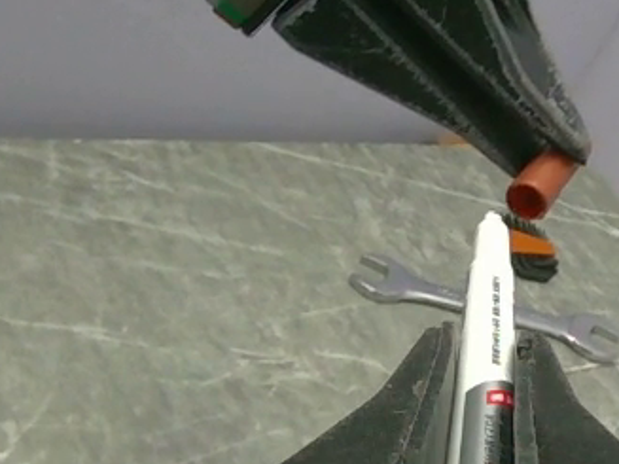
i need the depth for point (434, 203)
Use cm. 72.4 cm
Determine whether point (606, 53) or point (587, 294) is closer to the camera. Point (587, 294)
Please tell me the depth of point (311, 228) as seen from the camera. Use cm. 65.9 cm
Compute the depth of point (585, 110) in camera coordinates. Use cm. 86.4 cm
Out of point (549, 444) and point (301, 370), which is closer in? Point (549, 444)
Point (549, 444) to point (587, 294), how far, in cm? 63.1 cm
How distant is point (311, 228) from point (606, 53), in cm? 40.0 cm
